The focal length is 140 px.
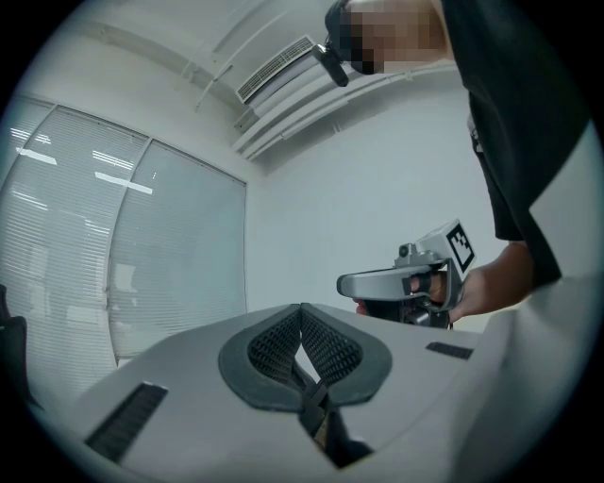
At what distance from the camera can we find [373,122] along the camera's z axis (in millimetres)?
1081

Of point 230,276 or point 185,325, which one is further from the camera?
point 230,276

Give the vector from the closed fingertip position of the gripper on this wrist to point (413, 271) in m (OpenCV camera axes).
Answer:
(0.116, -0.019, 0.022)

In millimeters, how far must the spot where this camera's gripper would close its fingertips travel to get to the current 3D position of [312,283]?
1076

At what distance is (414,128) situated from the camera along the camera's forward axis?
848mm

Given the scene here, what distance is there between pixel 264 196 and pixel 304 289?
1.199 metres

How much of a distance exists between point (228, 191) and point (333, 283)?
1.340m

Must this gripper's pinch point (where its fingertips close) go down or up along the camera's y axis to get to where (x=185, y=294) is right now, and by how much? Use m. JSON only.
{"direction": "down", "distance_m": 0.355}

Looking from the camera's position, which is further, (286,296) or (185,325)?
(286,296)

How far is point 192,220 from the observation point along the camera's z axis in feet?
3.288

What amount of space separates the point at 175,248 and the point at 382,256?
1.492m

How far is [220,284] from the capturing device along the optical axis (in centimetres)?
109.8

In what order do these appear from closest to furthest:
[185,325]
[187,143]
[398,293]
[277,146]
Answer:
1. [398,293]
2. [185,325]
3. [187,143]
4. [277,146]

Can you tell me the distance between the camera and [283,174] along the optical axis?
5.272 feet

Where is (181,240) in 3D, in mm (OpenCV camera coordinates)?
(-919, 2, 902)

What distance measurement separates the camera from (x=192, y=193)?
102.2 centimetres

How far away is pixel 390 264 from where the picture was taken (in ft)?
2.809

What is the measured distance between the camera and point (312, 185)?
4.379 feet

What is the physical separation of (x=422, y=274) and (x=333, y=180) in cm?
123.6

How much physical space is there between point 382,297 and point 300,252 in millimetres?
1137

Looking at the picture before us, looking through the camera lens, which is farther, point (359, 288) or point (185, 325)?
point (185, 325)

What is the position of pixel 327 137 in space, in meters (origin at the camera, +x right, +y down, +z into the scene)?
(0.280, -1.137, 1.364)

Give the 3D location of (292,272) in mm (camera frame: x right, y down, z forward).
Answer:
(-87, 293, 1265)

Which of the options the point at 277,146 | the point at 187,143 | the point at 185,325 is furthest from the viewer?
the point at 277,146

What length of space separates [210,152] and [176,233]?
0.916 meters

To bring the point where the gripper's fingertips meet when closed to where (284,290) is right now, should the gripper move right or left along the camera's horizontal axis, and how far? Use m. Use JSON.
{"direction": "left", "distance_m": 0.166}

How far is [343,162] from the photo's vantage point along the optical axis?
1.196 meters
